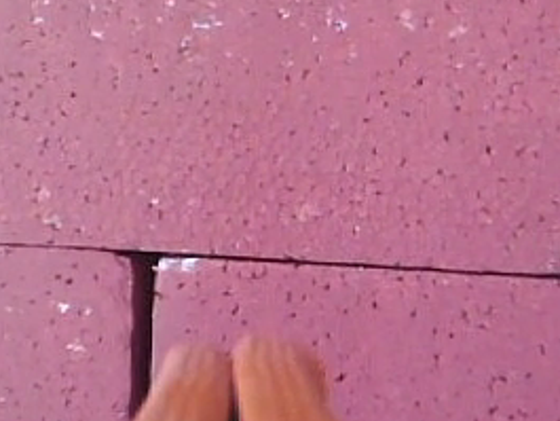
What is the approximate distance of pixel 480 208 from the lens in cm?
27.4

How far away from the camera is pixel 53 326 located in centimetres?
29.1

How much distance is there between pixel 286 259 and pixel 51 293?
0.218ft

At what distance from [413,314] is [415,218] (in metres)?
0.025

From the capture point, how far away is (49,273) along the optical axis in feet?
0.954

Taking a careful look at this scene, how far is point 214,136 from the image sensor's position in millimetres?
284

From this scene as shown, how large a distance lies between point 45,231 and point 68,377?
4.1cm

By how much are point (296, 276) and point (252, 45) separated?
64 mm

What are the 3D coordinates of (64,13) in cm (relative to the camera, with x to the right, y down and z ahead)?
(-6.1, -5.5, 28.9)

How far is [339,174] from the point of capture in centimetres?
27.9

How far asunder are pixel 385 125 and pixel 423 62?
2.0 centimetres

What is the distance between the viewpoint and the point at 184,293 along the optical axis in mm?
285

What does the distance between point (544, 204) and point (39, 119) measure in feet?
0.457

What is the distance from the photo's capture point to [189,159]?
28.5cm

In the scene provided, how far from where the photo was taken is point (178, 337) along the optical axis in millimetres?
285

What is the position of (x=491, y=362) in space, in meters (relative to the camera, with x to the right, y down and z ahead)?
(0.054, 0.039, 0.274)

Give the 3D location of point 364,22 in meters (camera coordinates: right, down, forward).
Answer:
(0.023, -0.051, 0.278)

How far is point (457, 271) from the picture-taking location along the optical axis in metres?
0.276
